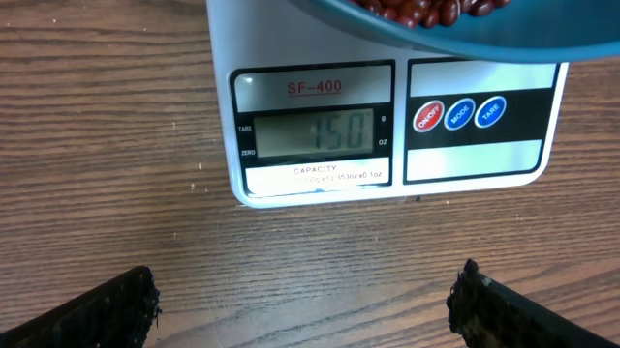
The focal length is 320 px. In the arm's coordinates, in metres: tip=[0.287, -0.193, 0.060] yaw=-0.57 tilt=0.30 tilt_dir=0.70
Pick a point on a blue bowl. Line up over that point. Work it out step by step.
Blue bowl: pixel (569, 43)
Going straight down, the gripper lands at: (297, 216)
Offset right in the image ≈ 0.046 m
Offset up in the image ≈ 0.064 m
Image right, in the arm's axes = (cos(yaw), sin(yaw)) = (cos(-0.57), sin(-0.57)) = (0.842, -0.540)
Image up, in the arm's axes = (-sin(yaw), cos(yaw)) = (0.540, 0.842)
Move = offset right × image right + offset up × image up = 0.046 × (0.842, -0.540) + 0.064 × (0.540, 0.842) = (0.073, 0.029) m
Target = tip + move = (0.287, -0.193) + (0.073, 0.029) = (0.360, -0.164) m
Length of the move = √(0.073² + 0.029²) = 0.079 m
Lined up before the move (within 0.02 m)? 0.079 ≥ 0.02, so no
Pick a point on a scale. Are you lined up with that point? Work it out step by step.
Scale: pixel (362, 120)
Going straight down, the gripper lands at: (297, 216)
Offset right in the image ≈ 0.028 m
Offset up in the image ≈ 0.050 m
Image right, in the arm's axes = (cos(yaw), sin(yaw)) = (cos(-0.57), sin(-0.57)) = (0.842, -0.540)
Image up, in the arm's axes = (-sin(yaw), cos(yaw)) = (0.540, 0.842)
Move = offset right × image right + offset up × image up = 0.028 × (0.842, -0.540) + 0.050 × (0.540, 0.842) = (0.051, 0.027) m
Target = tip + move = (0.287, -0.193) + (0.051, 0.027) = (0.338, -0.166) m
Length of the move = √(0.051² + 0.027²) = 0.058 m
Lined up (within 0.02 m)? 0.058 ≥ 0.02, so no
